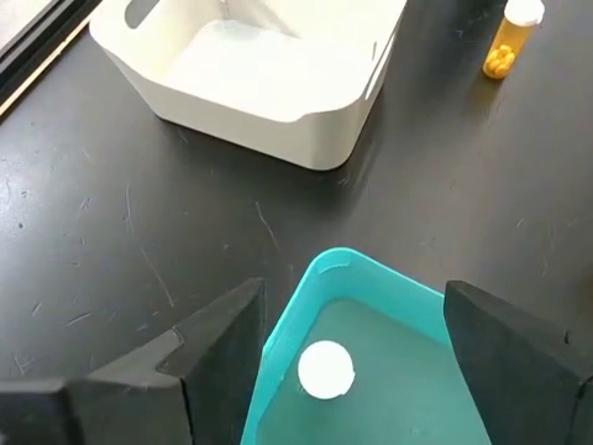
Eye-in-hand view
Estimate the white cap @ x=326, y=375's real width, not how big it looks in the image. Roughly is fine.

I'd estimate 3 centimeters.

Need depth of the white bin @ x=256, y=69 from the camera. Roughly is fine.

Looks like 35 centimeters.

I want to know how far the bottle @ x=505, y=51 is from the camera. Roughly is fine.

Approximately 32 centimeters.

